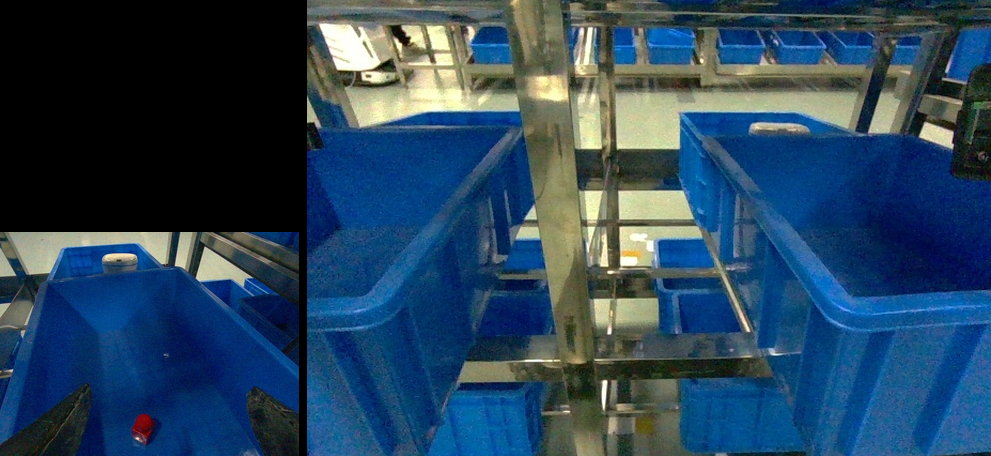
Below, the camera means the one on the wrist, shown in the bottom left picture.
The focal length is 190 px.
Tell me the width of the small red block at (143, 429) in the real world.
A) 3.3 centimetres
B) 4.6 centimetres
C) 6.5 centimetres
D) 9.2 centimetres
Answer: A
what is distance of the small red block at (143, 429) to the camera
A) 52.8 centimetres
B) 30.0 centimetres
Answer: B
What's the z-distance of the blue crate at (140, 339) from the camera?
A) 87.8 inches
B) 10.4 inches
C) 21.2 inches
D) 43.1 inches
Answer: C
